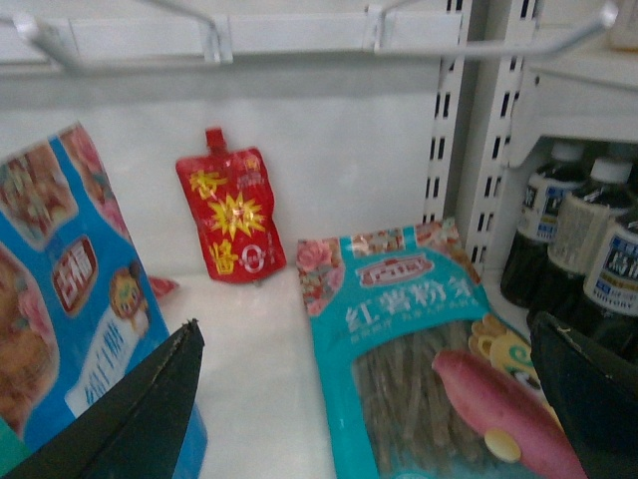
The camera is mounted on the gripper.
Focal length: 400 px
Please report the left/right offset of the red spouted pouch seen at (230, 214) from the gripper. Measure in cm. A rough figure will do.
12 cm left, approximately.

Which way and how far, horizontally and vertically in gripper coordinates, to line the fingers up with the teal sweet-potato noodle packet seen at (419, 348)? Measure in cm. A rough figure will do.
The in-plane displacement from the gripper axis to the teal sweet-potato noodle packet seen at (419, 348) amounts to 6 cm right and 16 cm down.

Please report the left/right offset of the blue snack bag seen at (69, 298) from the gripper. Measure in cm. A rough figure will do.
13 cm left, approximately.

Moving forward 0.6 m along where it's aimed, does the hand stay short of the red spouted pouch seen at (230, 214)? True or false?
false

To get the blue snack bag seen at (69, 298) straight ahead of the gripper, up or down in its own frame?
In the end effector's frame, pointing straight at the blue snack bag seen at (69, 298) requires the gripper to move down.

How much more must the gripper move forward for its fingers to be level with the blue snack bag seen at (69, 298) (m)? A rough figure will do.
0.07 m ahead.

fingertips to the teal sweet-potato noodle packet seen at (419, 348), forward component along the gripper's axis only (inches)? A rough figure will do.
The teal sweet-potato noodle packet seen at (419, 348) is 6 in ahead.

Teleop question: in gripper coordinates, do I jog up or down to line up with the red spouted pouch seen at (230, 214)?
In the end effector's frame, pointing straight at the red spouted pouch seen at (230, 214) requires the gripper to move down.

